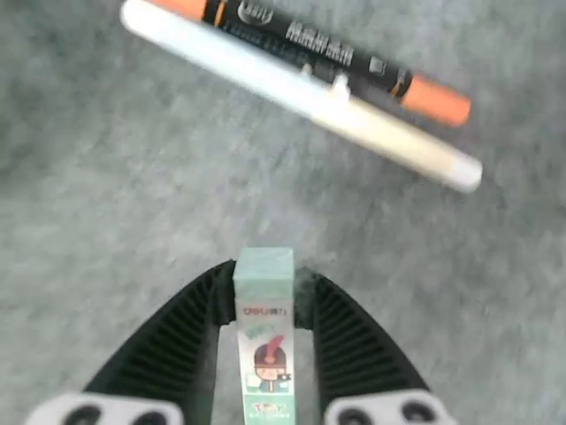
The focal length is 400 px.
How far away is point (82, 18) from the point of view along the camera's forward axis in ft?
0.462

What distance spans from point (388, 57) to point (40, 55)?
0.417 feet

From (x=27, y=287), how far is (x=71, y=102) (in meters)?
0.087

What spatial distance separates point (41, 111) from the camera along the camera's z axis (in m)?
0.152

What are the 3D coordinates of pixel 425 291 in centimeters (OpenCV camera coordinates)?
(6.2, 3.6, 18.4)

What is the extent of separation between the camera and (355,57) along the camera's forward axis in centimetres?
14.3

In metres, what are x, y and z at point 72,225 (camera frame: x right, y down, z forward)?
(-0.092, 0.005, 0.169)

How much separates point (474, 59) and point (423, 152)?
0.038 meters

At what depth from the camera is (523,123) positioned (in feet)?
0.519

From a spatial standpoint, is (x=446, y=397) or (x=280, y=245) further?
(x=446, y=397)

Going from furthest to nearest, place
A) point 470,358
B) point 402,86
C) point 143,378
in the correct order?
point 470,358
point 402,86
point 143,378

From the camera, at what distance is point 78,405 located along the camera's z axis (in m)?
0.069

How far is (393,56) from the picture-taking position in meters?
0.147

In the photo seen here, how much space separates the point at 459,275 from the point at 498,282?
19mm

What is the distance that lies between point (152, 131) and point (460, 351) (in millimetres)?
174

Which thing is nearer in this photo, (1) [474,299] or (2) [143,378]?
(2) [143,378]

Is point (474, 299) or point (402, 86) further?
point (474, 299)

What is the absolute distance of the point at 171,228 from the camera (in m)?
0.170

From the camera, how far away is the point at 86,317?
185 millimetres

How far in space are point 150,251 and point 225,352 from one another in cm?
6.2

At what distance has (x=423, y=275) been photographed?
0.595ft

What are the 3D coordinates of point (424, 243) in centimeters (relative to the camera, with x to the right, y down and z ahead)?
(5.8, 1.3, 17.6)

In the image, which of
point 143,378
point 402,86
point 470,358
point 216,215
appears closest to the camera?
point 143,378
